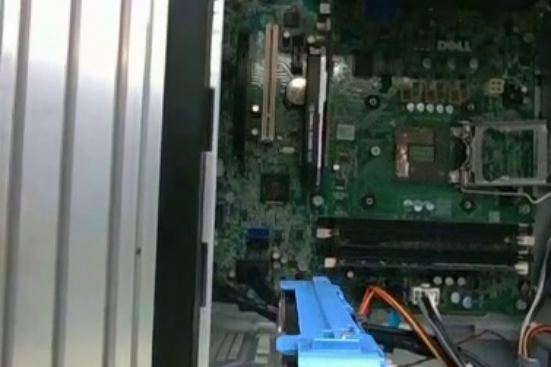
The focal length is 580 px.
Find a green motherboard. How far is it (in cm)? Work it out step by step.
Location: (411, 79)
Endpoints: (368, 284), (384, 19)
Size in pixels = sqrt((384 - 368)^2 + (284 - 19)^2) = 265 px
True size ≈ 20.0 cm
Distance = focal length * true size / size in pixels = 580 * 20.0 / 265 = 43.8 cm
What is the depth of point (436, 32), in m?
0.441
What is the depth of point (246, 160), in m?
0.434
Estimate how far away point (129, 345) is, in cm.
44.8
